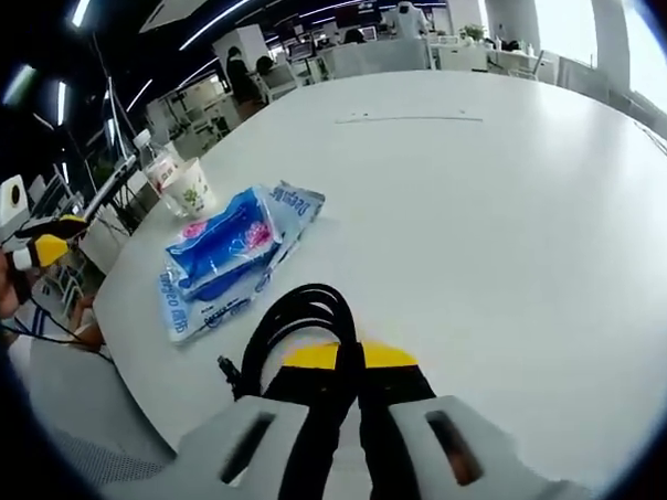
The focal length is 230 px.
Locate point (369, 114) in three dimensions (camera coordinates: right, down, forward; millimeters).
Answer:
(72, -278, 416)

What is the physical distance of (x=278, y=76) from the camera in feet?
7.121

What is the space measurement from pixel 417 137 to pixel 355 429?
0.365 meters

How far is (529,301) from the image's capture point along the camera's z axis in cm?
12.5

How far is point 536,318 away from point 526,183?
0.547 feet

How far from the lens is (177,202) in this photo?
303 mm

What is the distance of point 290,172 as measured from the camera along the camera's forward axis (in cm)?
33.3

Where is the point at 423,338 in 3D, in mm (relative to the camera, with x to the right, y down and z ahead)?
(60, 60, 141)

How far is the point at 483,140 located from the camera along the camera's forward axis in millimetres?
265

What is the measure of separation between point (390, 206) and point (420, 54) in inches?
39.77

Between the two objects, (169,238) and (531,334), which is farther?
(169,238)

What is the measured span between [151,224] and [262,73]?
2.656m

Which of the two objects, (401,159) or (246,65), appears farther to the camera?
(246,65)

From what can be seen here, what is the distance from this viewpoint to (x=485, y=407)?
0.314 feet

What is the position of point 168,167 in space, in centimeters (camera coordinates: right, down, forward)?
(-27.6, -13.2, 29.7)

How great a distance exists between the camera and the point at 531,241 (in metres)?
0.152

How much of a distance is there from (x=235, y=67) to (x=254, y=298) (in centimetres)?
377.0

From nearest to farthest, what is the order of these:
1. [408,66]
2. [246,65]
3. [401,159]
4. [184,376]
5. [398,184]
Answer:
1. [184,376]
2. [398,184]
3. [401,159]
4. [408,66]
5. [246,65]

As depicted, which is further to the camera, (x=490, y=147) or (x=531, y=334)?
(x=490, y=147)

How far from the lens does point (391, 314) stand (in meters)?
0.159

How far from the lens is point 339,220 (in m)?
0.237

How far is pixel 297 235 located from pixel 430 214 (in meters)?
0.127

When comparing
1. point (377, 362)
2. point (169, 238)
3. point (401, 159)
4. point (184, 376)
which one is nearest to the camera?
point (377, 362)
